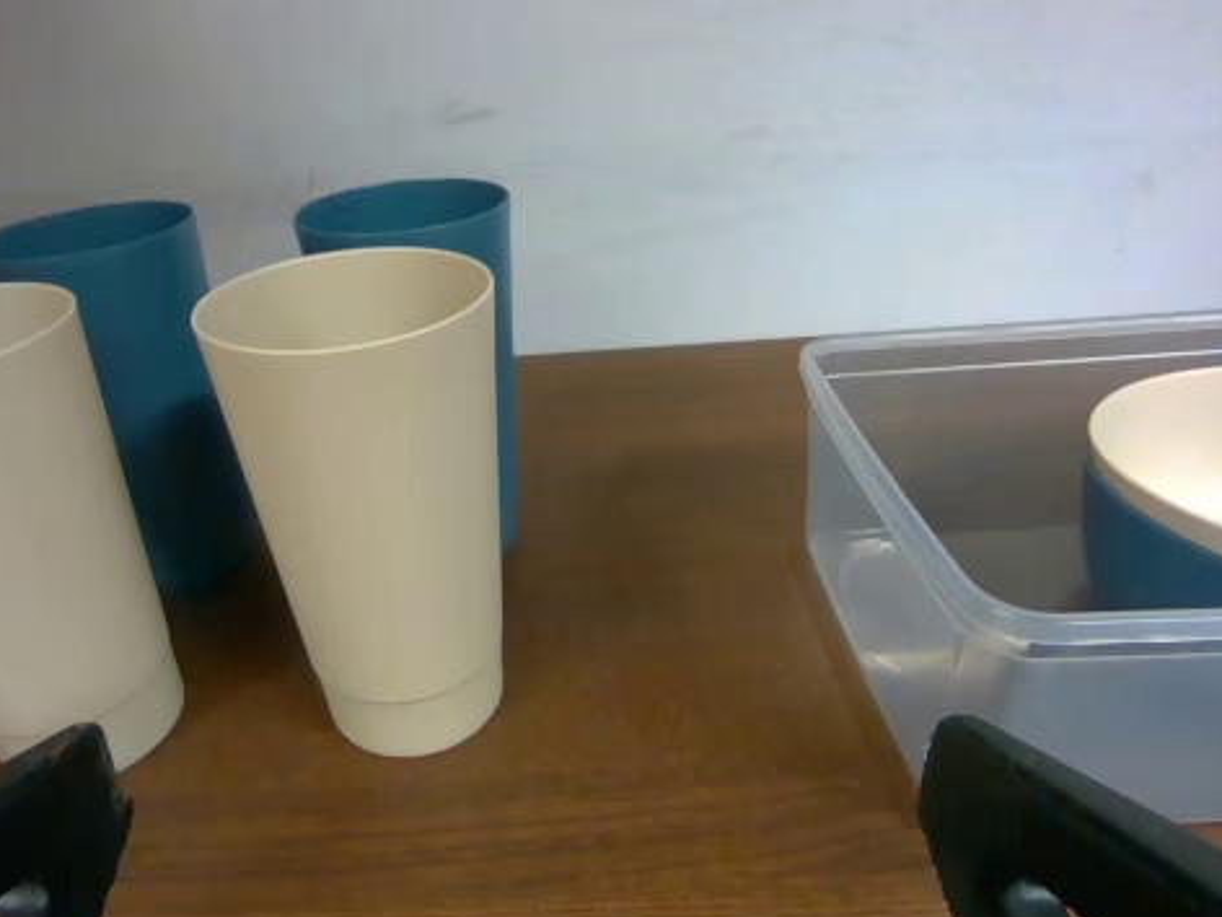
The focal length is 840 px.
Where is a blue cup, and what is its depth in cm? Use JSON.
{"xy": [117, 249], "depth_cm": 32.4}
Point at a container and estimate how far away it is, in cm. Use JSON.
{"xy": [1192, 700], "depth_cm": 22.4}
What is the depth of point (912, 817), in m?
0.273
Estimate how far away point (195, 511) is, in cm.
39.0
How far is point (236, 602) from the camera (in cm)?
39.8
